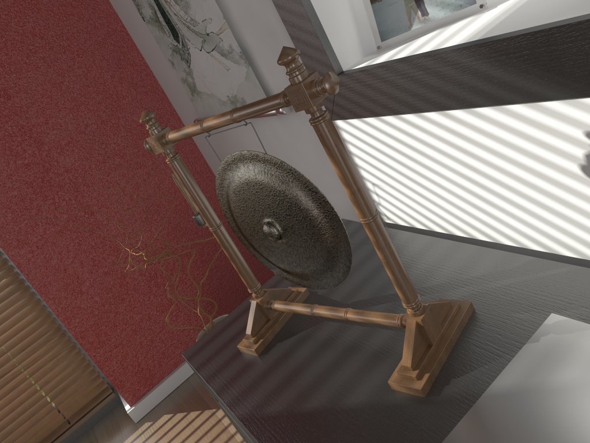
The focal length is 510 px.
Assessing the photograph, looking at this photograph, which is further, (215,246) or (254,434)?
(215,246)

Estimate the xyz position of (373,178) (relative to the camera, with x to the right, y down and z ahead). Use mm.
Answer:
(187, -102, 1217)

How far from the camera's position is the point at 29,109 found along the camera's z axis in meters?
1.84

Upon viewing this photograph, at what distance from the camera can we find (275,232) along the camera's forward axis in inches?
32.4

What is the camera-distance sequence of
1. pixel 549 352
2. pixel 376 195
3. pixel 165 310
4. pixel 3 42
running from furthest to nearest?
pixel 165 310
pixel 3 42
pixel 376 195
pixel 549 352

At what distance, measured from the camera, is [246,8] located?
1.19m

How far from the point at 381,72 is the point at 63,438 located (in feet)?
6.77

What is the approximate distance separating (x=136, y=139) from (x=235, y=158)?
4.44ft

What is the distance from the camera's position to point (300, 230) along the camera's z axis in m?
0.80

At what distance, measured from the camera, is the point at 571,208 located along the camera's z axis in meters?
0.81

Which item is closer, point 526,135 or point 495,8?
point 526,135

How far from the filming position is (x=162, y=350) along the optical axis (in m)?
2.18

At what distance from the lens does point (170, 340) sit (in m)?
2.20

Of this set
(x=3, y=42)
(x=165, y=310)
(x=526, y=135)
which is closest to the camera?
(x=526, y=135)

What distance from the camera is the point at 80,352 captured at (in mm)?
2194

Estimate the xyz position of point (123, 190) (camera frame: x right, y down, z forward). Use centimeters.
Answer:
(-68, -12, 203)

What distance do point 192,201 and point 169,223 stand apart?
1221 millimetres

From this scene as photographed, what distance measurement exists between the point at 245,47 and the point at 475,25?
0.65m

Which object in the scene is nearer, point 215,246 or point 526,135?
point 526,135

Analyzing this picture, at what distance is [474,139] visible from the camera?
882 mm

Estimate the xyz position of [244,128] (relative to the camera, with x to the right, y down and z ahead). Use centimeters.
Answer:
(-16, -30, 164)

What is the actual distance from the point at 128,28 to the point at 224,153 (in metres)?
0.60

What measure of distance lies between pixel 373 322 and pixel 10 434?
1.91m
